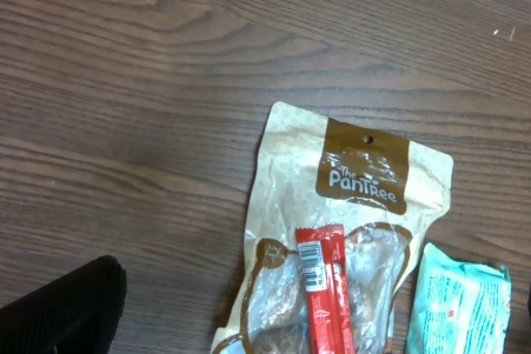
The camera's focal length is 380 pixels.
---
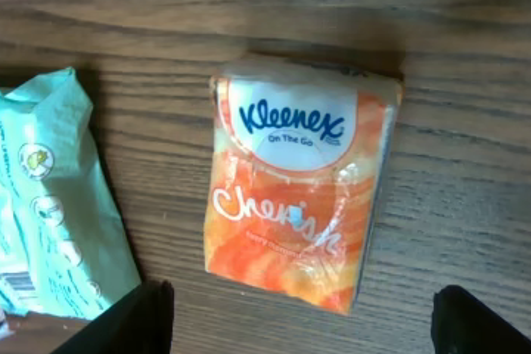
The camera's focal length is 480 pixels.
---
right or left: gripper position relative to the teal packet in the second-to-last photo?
left

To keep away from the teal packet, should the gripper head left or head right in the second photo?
right

